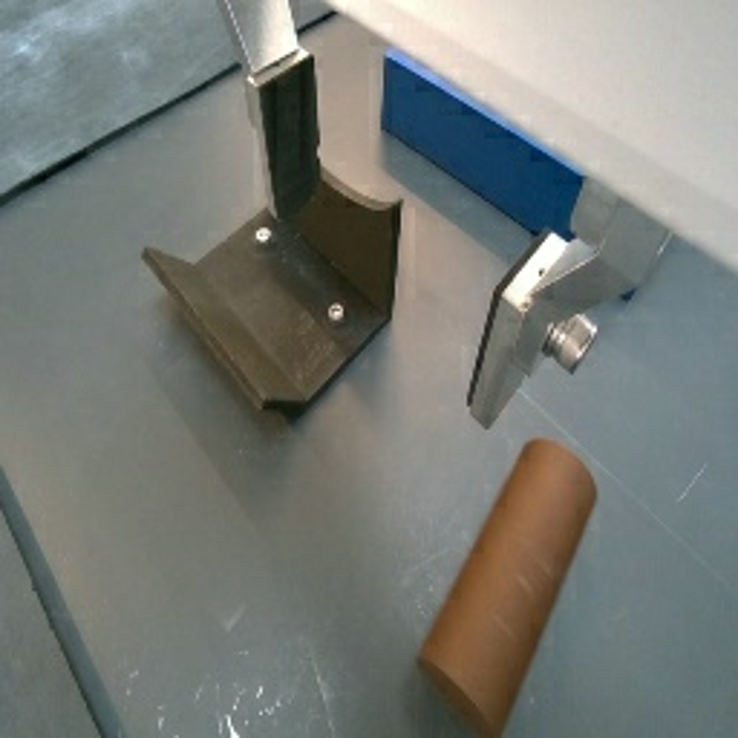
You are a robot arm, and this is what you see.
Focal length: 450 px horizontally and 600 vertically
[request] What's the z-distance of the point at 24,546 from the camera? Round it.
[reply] ~23 cm.
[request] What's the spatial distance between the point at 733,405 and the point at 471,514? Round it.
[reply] ~18 cm.
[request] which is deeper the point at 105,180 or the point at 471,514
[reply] The point at 105,180.
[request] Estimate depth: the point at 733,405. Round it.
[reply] ~28 cm.
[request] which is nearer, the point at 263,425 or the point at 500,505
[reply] The point at 500,505.
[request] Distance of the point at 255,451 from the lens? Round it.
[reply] ~26 cm.
